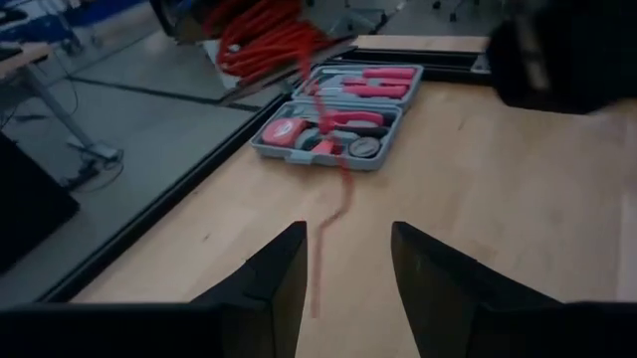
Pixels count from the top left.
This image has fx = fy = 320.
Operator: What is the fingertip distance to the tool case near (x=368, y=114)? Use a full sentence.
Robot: The separation between the fingertips and the tool case near (x=368, y=114) measures 386 millimetres.
